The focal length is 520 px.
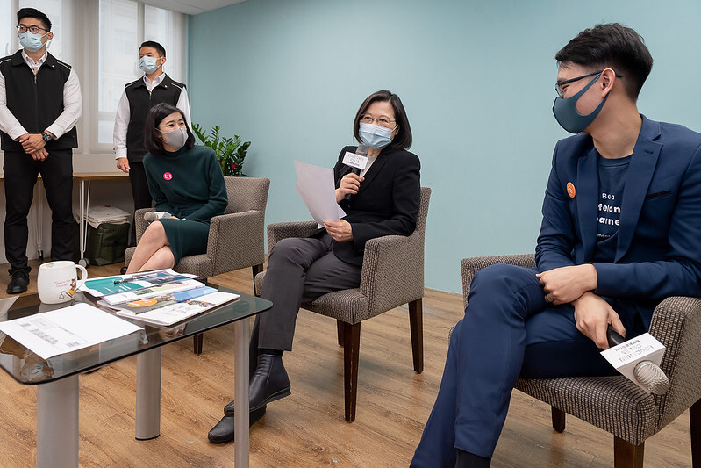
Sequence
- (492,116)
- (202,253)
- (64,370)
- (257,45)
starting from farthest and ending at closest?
(257,45) → (492,116) → (202,253) → (64,370)

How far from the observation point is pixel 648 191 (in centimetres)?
133

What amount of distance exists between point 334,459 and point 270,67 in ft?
12.6

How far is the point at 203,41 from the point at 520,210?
3.64m

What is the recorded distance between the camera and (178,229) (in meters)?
2.46

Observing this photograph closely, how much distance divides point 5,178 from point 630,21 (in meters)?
3.93

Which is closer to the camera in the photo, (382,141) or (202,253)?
(382,141)

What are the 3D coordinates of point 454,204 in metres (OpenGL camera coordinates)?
(0.72, 0.21, -3.63)

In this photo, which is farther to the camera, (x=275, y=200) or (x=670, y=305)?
(x=275, y=200)

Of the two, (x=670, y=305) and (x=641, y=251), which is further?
(x=641, y=251)

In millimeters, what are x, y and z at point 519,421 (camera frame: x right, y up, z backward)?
(620, -688, -1917)

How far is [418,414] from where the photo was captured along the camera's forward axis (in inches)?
76.6

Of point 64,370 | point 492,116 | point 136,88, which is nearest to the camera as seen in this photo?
point 64,370

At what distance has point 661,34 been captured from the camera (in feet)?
9.05

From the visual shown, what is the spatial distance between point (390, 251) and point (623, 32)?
1.05 meters

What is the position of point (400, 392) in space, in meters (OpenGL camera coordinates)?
(0.20, -0.65, -2.13)

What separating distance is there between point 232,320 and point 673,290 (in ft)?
3.57

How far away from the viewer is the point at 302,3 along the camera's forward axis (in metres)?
4.39

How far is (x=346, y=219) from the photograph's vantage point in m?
2.25

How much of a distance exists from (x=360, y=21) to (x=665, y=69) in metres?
2.15

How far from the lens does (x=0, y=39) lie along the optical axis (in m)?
3.96

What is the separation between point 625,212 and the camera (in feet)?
4.40

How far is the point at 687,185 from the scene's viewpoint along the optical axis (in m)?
1.30
